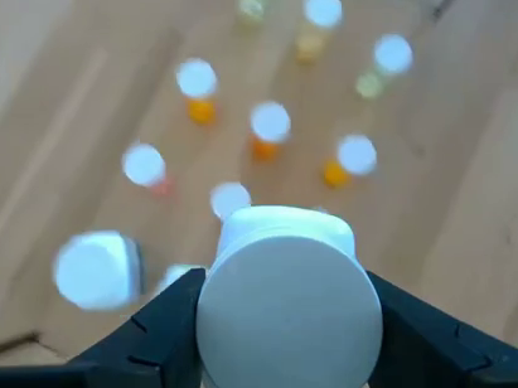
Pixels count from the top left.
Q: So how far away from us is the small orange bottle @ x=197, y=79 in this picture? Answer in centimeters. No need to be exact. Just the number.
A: 29
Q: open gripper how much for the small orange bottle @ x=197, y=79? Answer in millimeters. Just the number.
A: 23
